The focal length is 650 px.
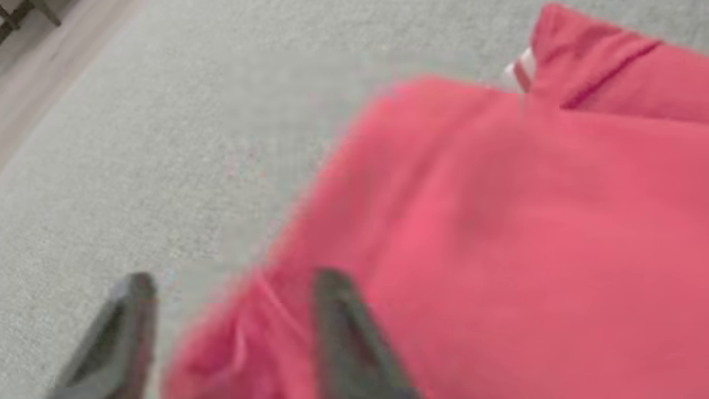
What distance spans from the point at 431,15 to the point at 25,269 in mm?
241

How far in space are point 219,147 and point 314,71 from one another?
0.179 feet

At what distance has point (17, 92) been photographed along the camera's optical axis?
1633 millimetres

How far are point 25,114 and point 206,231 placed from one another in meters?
1.492

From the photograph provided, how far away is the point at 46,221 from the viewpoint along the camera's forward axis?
1.129ft

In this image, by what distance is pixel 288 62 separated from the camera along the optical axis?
313mm

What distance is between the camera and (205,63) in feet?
1.188

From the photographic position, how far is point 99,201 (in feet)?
1.062

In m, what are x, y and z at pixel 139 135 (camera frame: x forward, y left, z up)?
(0.346, 0.118, 0.036)

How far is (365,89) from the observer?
268 millimetres

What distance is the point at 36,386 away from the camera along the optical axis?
26.0 centimetres

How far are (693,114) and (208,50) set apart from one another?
27.8 centimetres

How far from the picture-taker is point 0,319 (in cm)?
30.8

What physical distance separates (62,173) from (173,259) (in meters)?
0.156

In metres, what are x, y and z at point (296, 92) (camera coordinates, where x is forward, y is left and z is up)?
(0.291, 0.027, 0.048)

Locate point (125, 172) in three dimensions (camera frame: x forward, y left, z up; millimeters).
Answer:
(328, 120, 15)

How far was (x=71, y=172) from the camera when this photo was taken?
367 mm

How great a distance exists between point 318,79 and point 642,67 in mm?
158
